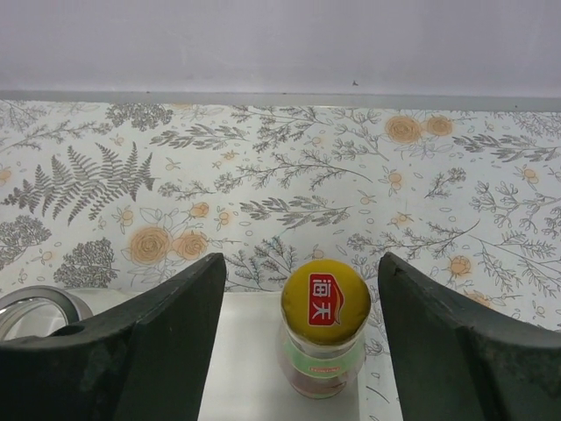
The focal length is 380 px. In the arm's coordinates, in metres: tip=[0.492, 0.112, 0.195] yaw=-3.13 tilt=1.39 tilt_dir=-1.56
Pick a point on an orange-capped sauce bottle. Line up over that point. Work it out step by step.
Orange-capped sauce bottle: at (325, 303)
Going straight down, the gripper lands at: (299, 261)
Error right in the picture ≈ 0.009 m
Error up in the picture ≈ -0.019 m
Picture right, in the arm's axes = (cos(yaw), sin(yaw)) = (cos(-3.13), sin(-3.13)) = (-1.000, -0.012)
Picture up, in the arm's axes = (-sin(yaw), cos(yaw)) = (0.012, -1.000)
Move = error right × picture right + error up × picture up = 0.009 × (-1.000, -0.012) + (-0.019) × (0.012, -1.000) = (-0.009, 0.019) m
Goal = tip + move = (0.492, 0.112) + (-0.009, 0.019) = (0.483, 0.131) m
Length of the move = √((-0.009)² + 0.019²) = 0.021 m
Lined up before moving (within 0.02 m)? 0.021 ≥ 0.02, so no
